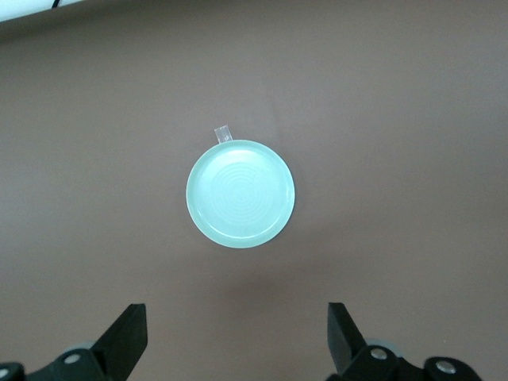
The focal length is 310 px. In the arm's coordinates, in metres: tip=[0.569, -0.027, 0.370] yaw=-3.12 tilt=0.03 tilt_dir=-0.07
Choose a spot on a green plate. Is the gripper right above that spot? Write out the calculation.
Green plate: pixel (240, 186)
Spot straight below the gripper: (257, 212)
Gap right in the image ~ -0.027 m
Gap up in the image ~ 0.046 m
Image right, in the arm's axes = (cos(yaw), sin(yaw)) = (cos(-3.12), sin(-3.12)) = (-1.000, -0.022)
Image up, in the arm's axes = (-sin(yaw), cos(yaw)) = (0.022, -1.000)
Move = gap right * image right + gap up * image up = -0.027 * (-1.000, -0.022) + 0.046 * (0.022, -1.000) = (0.028, -0.045) m
Target = tip + move = (0.569, -0.027) + (0.028, -0.045) = (0.597, -0.072) m
Distance to move = sqrt(0.028**2 + (-0.045)**2) = 0.053 m
Lined up (within 0.02 m)? 0.053 >= 0.02, so no
